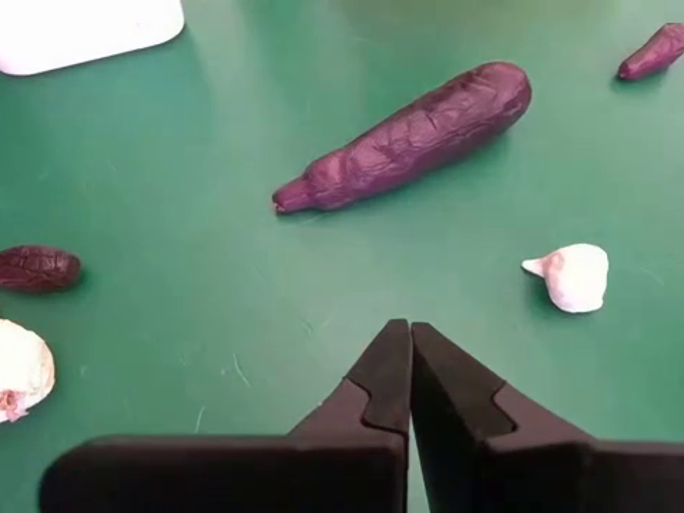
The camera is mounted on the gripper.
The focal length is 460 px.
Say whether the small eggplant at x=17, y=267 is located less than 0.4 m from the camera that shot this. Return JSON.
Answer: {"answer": true}
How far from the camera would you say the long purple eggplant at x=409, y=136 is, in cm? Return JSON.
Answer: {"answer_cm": 24.2}
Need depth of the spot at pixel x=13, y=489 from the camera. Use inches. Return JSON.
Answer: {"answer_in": 7.8}
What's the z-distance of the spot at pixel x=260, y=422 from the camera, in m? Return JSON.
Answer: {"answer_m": 0.209}
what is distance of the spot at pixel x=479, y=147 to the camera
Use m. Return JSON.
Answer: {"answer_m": 0.263}
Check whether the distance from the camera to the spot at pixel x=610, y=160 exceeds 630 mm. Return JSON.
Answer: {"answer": false}
